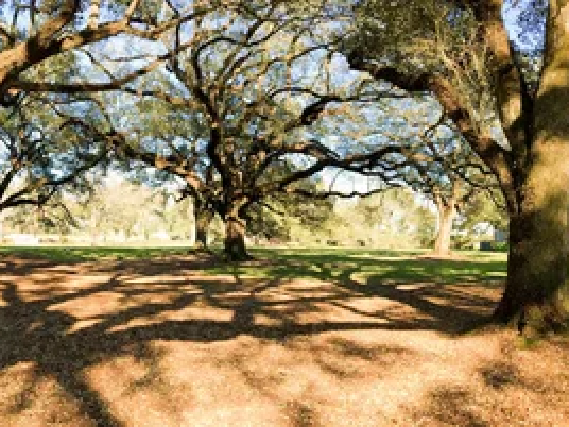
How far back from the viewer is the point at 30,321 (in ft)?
30.5

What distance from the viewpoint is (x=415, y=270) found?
65.6 feet

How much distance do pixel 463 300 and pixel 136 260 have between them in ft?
52.9

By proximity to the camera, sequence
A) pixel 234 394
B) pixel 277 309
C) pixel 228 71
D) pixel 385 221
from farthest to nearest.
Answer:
pixel 385 221
pixel 228 71
pixel 277 309
pixel 234 394

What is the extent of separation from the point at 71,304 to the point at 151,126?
55.9 ft

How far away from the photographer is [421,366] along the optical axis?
649cm

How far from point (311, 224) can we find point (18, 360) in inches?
990

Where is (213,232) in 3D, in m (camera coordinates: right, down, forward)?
(-5.98, 1.68, 59.60)

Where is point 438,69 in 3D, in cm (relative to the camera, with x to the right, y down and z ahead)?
(228, -214, 950)

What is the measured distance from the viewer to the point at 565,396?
5.28 metres

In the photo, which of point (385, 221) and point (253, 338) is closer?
point (253, 338)

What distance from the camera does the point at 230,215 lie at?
22952 mm

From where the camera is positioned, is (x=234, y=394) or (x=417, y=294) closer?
(x=234, y=394)

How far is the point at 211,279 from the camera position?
52.7 ft

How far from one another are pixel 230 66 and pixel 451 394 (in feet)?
53.3

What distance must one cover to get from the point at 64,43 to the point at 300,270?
9.21 meters

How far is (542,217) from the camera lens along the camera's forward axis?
7415 millimetres

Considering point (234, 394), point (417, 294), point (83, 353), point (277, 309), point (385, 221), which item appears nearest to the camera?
point (234, 394)

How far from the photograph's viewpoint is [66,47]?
12462 millimetres

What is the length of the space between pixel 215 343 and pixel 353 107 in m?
14.7

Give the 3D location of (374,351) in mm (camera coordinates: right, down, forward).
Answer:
(998, 1517, 7165)

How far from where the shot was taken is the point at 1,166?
2918 cm
